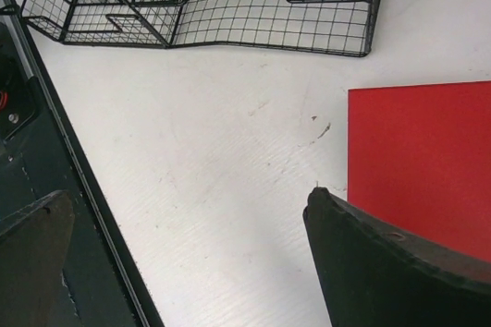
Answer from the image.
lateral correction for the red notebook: right
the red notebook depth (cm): 30.0
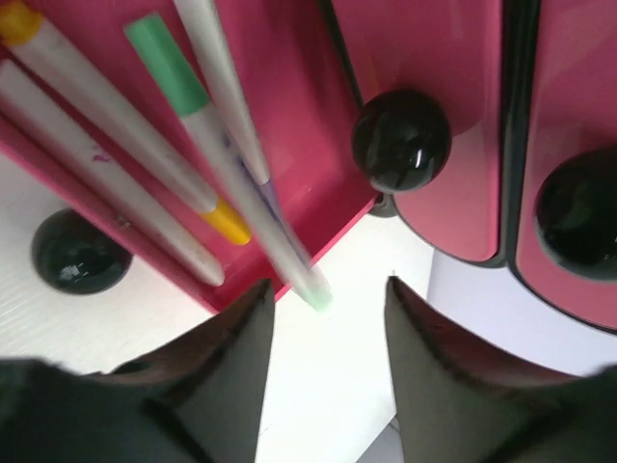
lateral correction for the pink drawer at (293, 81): left
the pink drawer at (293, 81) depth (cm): 18.6
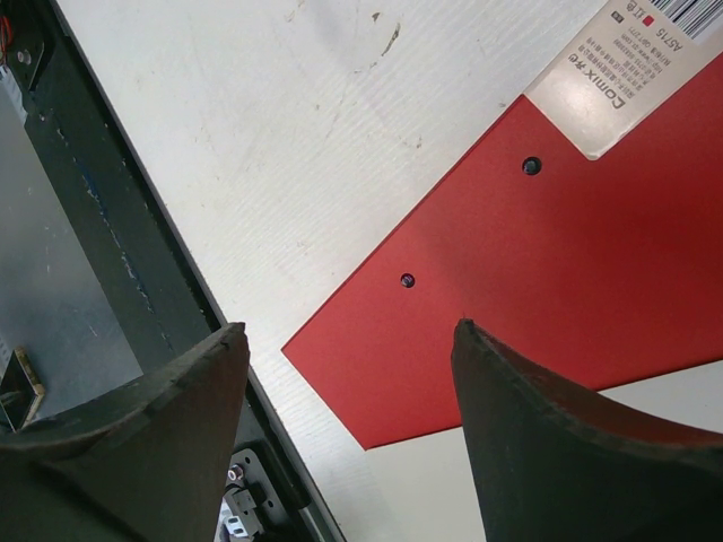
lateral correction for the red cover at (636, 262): right
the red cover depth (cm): 19.9
